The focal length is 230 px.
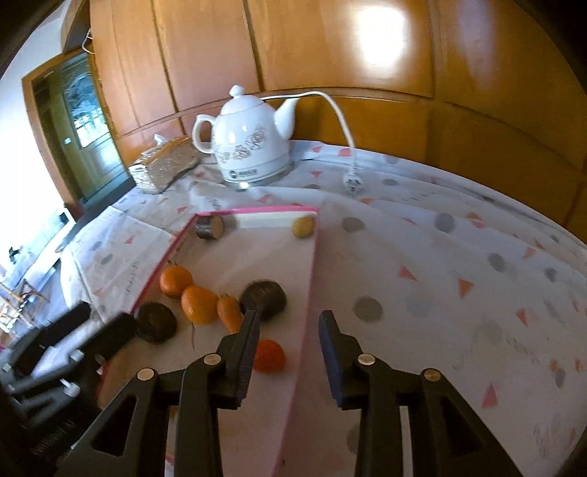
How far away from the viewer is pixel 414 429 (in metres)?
0.050

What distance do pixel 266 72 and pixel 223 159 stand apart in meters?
0.249

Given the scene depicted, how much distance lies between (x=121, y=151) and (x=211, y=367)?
1563 mm

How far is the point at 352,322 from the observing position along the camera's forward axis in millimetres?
195

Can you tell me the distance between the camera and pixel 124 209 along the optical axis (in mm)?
485

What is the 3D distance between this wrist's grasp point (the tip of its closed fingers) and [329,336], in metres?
0.040

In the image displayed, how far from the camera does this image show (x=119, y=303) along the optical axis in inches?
9.79

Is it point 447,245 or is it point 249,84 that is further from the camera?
point 249,84

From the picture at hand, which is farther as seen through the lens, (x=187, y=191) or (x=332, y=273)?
(x=187, y=191)

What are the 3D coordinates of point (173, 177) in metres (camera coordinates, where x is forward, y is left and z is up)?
(0.518, 0.306, 0.207)

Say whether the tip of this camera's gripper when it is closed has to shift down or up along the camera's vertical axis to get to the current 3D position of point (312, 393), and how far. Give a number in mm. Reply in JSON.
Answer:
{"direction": "down", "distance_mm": 73}

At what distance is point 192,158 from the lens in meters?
0.550

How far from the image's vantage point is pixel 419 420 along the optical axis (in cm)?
4.9

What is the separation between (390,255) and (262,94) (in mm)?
470

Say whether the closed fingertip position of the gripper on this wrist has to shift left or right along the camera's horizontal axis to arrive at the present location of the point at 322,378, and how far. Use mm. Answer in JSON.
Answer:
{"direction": "right", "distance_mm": 27}

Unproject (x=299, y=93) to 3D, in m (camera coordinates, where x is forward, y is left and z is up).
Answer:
(0.397, -0.024, 0.352)

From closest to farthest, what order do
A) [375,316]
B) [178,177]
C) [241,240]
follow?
[375,316] → [241,240] → [178,177]

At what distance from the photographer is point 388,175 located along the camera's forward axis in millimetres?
376

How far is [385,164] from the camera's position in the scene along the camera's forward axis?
14.77 inches

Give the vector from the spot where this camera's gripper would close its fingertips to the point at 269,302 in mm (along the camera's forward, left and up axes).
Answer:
(68, 18, -5)

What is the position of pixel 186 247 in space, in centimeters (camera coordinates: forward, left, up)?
(29.6, 14.5, 1.2)

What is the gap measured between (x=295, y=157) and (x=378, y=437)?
49.6cm

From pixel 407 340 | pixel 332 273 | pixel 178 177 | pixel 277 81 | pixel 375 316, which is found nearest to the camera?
pixel 407 340

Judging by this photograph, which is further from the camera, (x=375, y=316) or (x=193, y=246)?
(x=193, y=246)

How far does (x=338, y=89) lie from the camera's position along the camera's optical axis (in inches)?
13.91

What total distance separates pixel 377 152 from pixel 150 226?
47.8cm

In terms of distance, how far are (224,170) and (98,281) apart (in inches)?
12.59
